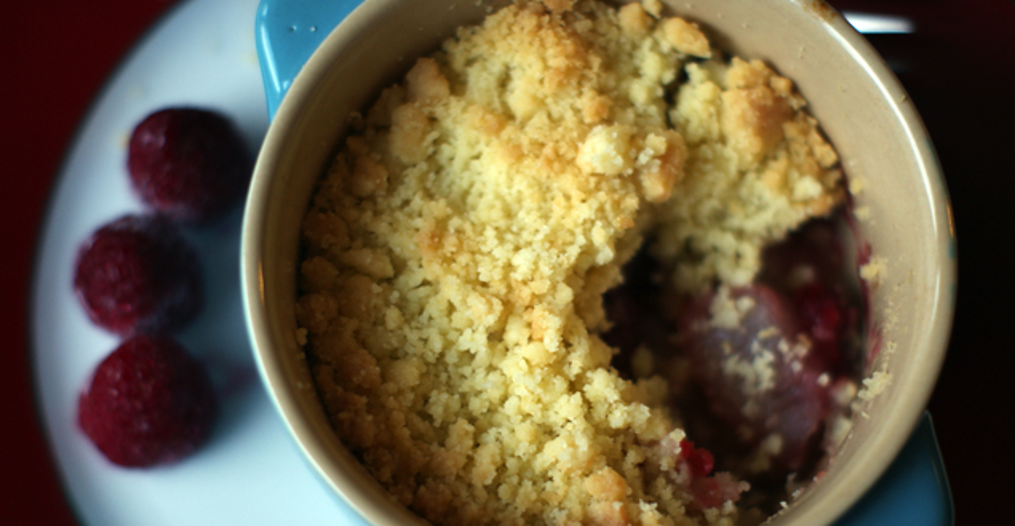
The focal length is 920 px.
is the fresh raspberry located at (147, 403) thinner than 30mm across
Write 1 for yes and 0 for no. -> 1
